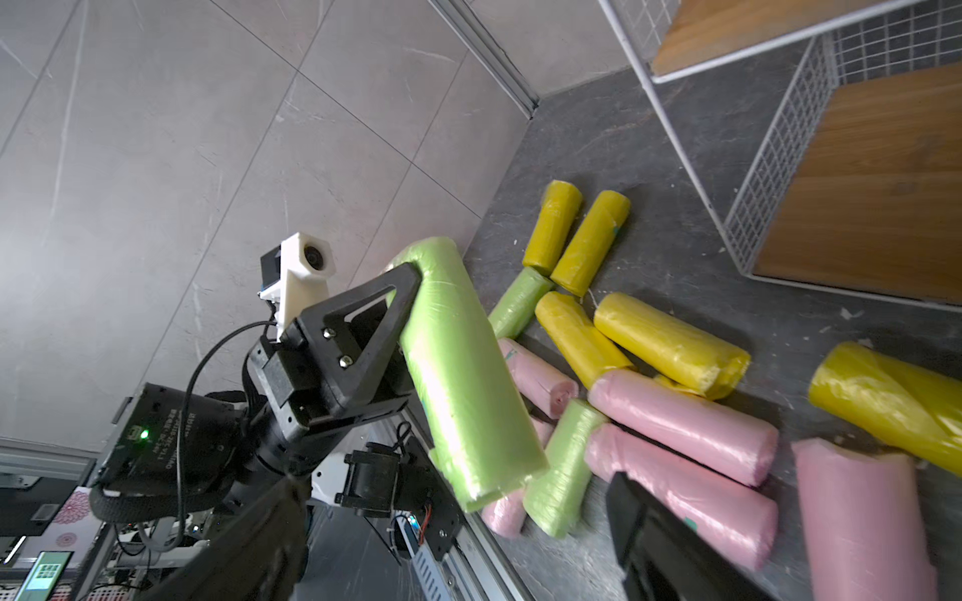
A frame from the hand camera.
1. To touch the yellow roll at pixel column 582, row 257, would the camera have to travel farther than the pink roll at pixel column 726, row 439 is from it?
Yes
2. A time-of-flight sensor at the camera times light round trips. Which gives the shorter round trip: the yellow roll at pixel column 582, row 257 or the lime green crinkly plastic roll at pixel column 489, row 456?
The lime green crinkly plastic roll
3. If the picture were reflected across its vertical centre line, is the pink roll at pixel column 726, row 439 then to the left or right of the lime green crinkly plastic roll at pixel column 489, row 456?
Left
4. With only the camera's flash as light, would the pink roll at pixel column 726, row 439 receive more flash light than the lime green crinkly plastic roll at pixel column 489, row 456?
No
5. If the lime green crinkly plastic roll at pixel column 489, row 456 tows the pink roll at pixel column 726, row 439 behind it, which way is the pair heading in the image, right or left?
Left
